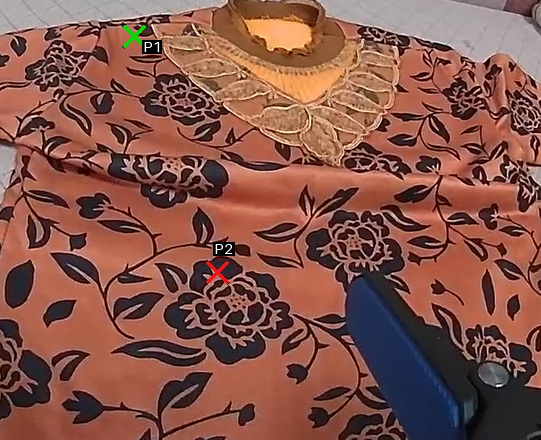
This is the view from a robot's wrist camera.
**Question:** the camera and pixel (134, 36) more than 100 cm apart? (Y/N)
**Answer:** N

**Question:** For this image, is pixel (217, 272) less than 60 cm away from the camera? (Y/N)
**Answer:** Y

